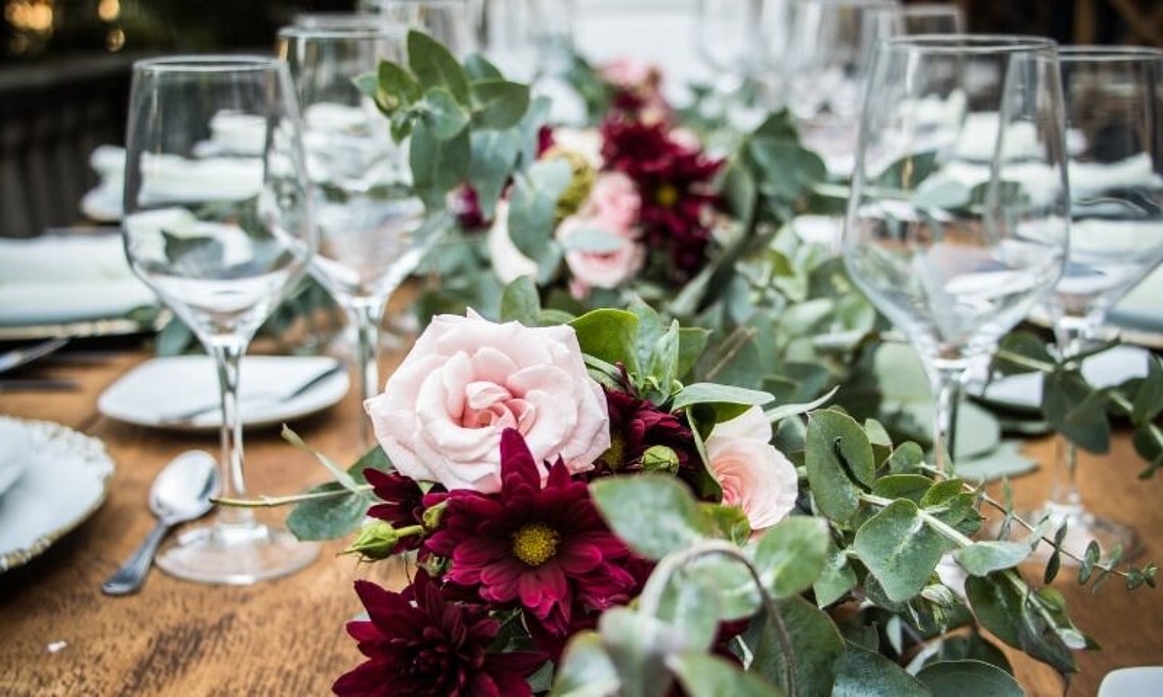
**Question:** How far does the camera sit from the pink rose near (489,400)?
A. 45.0in
B. 78.2in
C. 25.9in
D. 135.9in
**Answer:** C. 25.9in

**Question:** Determine the physical width of the pink rose near (489,400).
A. 4.8in
B. 3.0in
**Answer:** B. 3.0in

**Question:** Determine the length of the white plate near (199,390).
A. 5.4in
B. 2.8in
**Answer:** A. 5.4in

